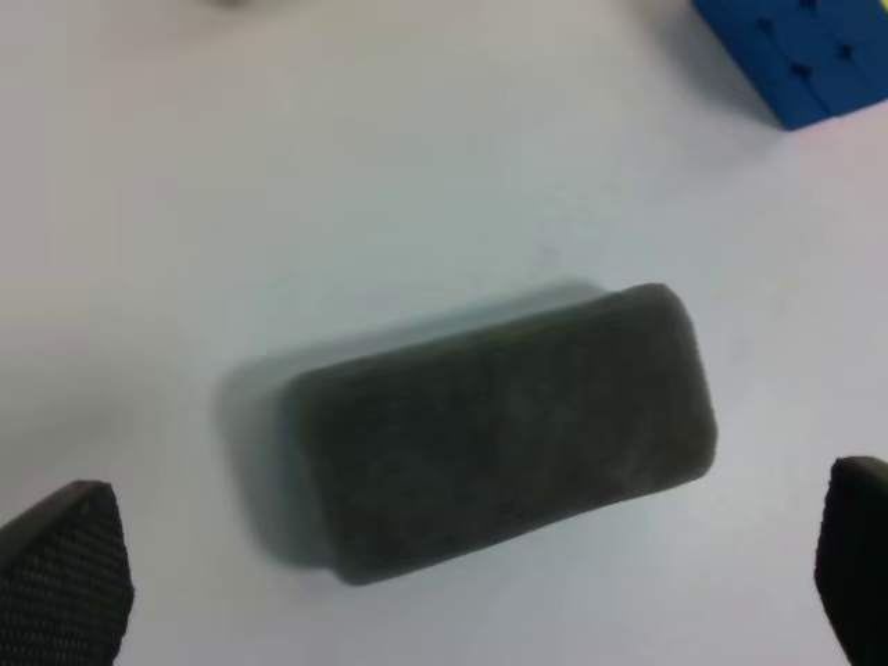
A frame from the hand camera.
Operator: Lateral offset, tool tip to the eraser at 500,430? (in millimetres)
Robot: 10 mm right
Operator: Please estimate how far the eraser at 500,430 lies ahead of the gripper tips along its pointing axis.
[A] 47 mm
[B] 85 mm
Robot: B
